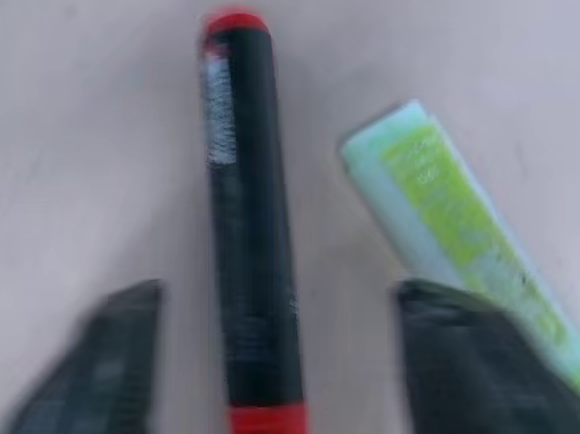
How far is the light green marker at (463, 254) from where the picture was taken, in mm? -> From where the picture was taken, the light green marker at (463, 254) is about 121mm away.
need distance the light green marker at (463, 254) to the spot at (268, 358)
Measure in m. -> The distance of the light green marker at (463, 254) from the spot at (268, 358) is about 0.050m.
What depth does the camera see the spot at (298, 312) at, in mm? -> The spot at (298, 312) lies at roughly 119mm from the camera.
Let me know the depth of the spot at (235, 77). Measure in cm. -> In this image, the depth of the spot at (235, 77) is roughly 11.0cm.
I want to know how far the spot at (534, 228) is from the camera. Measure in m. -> The camera sees the spot at (534, 228) at a depth of 0.135m.
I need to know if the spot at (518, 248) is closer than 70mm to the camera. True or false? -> false
